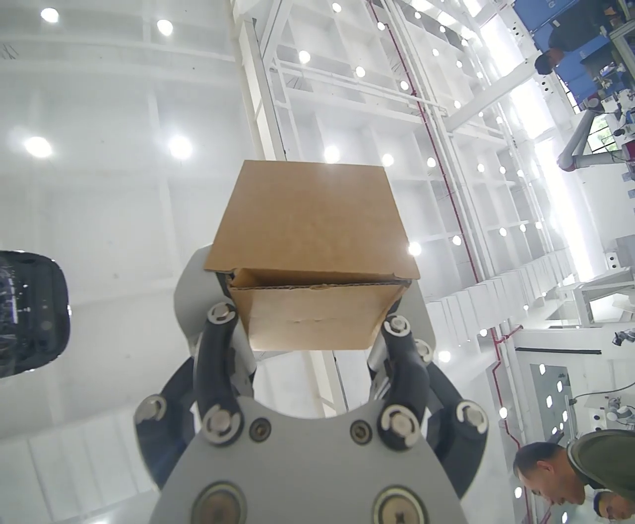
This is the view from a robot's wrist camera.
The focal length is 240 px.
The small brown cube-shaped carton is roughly 8.1 centimeters across.
